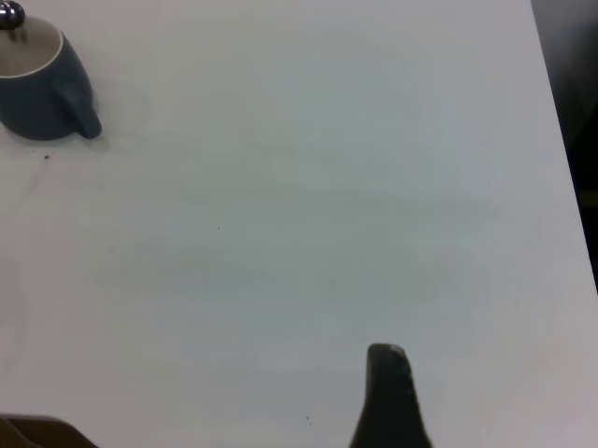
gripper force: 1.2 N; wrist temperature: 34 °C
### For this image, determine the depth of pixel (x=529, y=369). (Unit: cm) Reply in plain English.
The depth of pixel (x=529, y=369) is 46.9 centimetres.

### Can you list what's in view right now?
A pale table, a dark grey cup holding something shiny and dark, a dark gripper finger, and part of a dark brown object in the bottom left corner.

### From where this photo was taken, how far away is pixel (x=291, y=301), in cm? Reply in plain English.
In camera coordinates, pixel (x=291, y=301) has a depth of 49.1 centimetres.

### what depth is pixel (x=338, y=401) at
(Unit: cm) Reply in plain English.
From the lens, pixel (x=338, y=401) is about 45.3 centimetres away.

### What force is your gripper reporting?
1.2 N

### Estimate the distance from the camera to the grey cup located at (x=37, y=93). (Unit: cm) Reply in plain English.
The z-distance from the camera to the grey cup located at (x=37, y=93) is 50.2 centimetres.

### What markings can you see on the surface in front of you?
The pale, smooth surface has a few tiny dark specks scattered on it.

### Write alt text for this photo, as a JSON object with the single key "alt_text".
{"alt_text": "A mostly empty pale tabletop seen from above, with a dark grey cup in the top left corner and a dark gripper finger at the bottom edge."}

